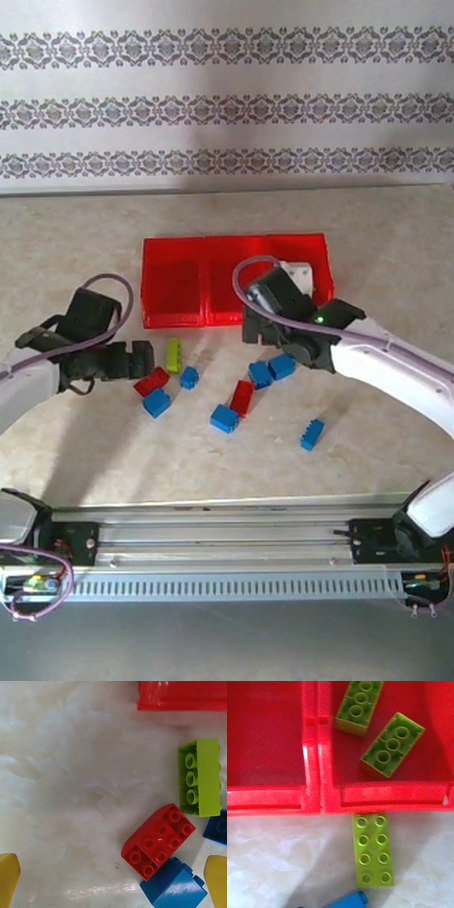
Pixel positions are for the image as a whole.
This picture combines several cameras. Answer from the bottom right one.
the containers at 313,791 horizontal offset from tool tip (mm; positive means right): -20
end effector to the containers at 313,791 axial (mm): 120
